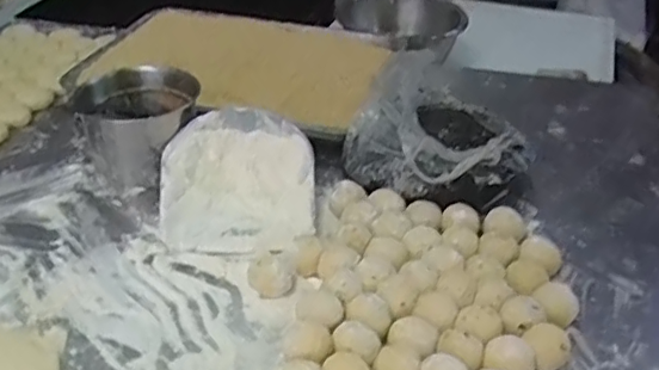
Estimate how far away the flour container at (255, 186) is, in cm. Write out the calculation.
Endpoints: (159, 177), (315, 177)
Real size ≈ 18.7 cm
Apparent size = 315 - 159 = 156 px
Focal length ≈ 670 px
Depth = focal length × real size / apparent size = 670 × 18.7 / 156 = 80.3 cm
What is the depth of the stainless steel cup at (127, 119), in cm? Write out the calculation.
Endpoints: (70, 98), (197, 97)
Real size ≈ 16.8 cm
Apparent size = √((197 - 70)² + (98 - 97)²) = 127 px
Depth = focal length × real size / apparent size = 670 × 16.8 / 127 = 88.6 cm
